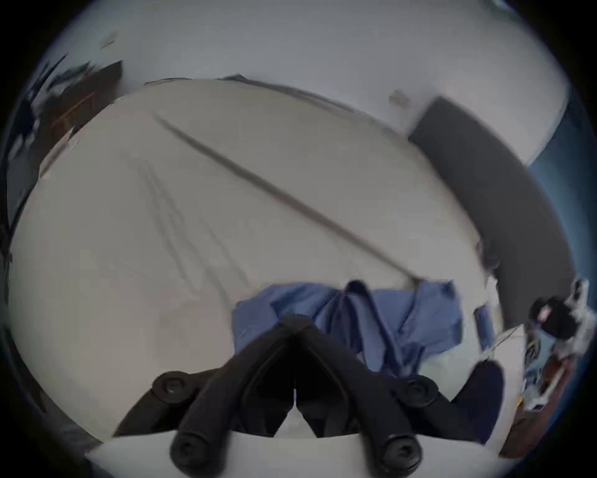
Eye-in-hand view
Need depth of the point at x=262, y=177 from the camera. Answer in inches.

Its depth is about 13 in.

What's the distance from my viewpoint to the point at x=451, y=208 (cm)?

I'd say 56 cm.

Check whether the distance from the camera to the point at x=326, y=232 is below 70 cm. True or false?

True

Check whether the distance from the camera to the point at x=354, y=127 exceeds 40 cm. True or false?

True

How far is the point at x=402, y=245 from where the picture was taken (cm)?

Around 33 cm.

